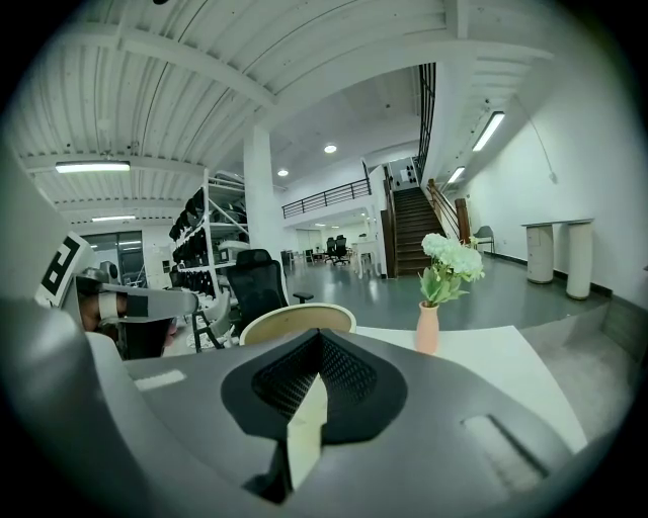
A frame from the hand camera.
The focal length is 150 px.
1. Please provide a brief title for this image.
Gripper's View of an Open Workspace
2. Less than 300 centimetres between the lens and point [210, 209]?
Yes
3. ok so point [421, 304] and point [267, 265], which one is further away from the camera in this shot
Point [267, 265]
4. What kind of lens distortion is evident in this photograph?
Wide-angle fisheye distortion
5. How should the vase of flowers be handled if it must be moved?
Grip the vase gently, keeping it upright
